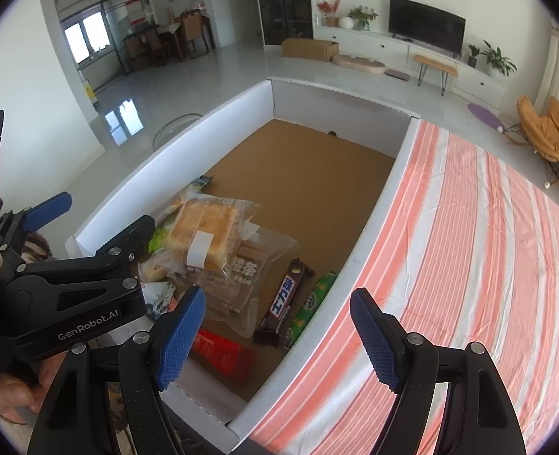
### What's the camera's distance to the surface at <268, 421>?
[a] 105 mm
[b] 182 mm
[b]

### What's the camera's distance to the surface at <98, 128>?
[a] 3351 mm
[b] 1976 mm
[b]

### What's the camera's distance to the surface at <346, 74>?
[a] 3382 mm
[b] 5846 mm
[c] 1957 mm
[c]

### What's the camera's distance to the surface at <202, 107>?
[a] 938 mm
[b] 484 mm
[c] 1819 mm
[c]

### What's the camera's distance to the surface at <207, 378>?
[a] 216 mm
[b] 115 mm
[a]

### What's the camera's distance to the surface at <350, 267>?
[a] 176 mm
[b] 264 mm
[a]

